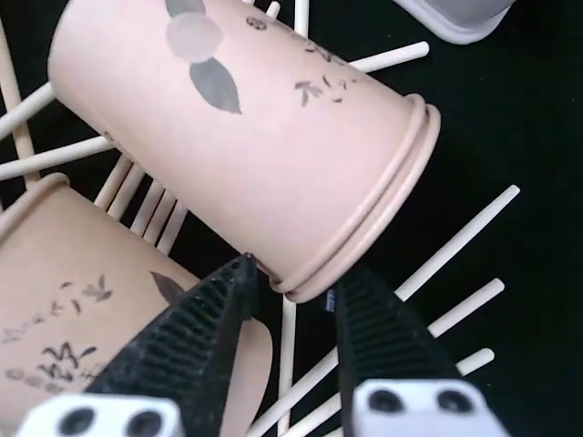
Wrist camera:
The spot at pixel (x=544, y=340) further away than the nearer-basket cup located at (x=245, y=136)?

yes

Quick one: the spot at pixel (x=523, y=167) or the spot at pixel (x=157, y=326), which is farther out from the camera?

the spot at pixel (x=523, y=167)

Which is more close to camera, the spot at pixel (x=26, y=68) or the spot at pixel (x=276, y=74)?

the spot at pixel (x=276, y=74)

